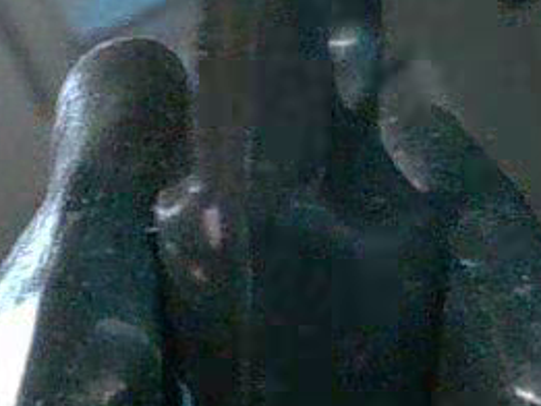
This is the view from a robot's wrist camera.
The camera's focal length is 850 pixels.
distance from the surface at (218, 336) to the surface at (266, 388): 0.005 meters
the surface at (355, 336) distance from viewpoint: 0.062 meters
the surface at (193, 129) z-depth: 0.061 meters
